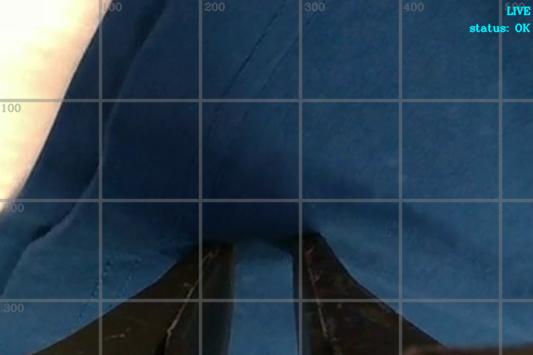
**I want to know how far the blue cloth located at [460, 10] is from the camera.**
~4.7 in

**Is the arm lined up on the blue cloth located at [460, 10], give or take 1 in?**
No

